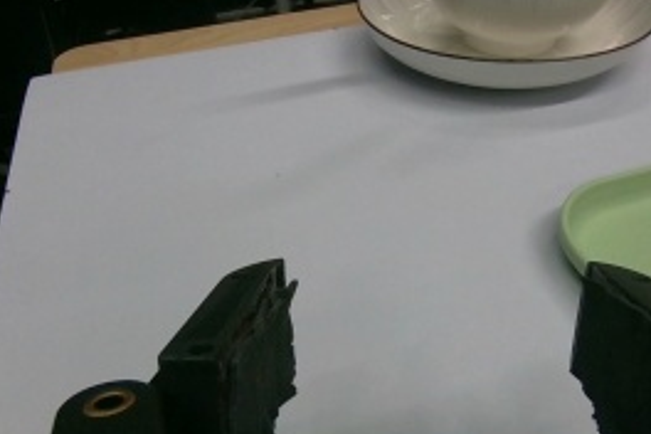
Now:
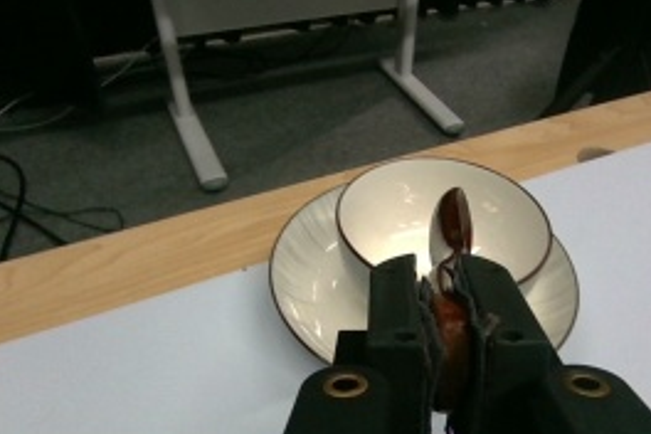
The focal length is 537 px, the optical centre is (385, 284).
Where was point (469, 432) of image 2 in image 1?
on the gripper
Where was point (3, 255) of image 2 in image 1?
hidden
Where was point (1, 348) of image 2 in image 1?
[126, 66]
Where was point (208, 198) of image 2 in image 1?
hidden
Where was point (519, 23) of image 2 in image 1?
out of view
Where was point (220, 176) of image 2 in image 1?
hidden
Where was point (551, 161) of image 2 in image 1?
out of view
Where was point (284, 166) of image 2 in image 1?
hidden
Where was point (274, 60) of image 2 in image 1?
hidden
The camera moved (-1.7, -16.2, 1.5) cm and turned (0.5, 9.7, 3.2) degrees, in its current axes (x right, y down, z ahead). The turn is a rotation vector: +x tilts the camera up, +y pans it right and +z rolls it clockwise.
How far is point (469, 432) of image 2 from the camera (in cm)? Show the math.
Match in image 1: it moves with the camera, so can't triangulate
Depth by eye ~ 8.6 cm
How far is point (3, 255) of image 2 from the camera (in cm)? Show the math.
Match in image 1: hidden, so can't triangulate
Depth by eye ~ 120.6 cm
